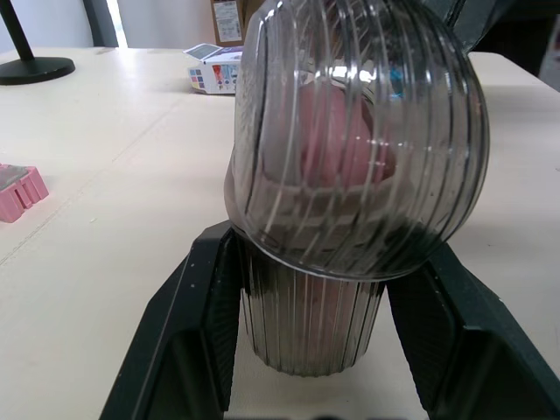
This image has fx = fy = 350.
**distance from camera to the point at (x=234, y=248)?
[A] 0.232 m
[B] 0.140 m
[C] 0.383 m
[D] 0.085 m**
D

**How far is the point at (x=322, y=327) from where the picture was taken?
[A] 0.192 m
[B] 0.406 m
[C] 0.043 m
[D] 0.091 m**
D

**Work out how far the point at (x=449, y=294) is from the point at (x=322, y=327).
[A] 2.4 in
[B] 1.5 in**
B

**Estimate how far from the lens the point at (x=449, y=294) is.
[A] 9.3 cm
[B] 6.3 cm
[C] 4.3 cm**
B

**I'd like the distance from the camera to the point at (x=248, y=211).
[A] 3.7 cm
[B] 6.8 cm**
B

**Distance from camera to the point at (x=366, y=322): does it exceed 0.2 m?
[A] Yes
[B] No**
B

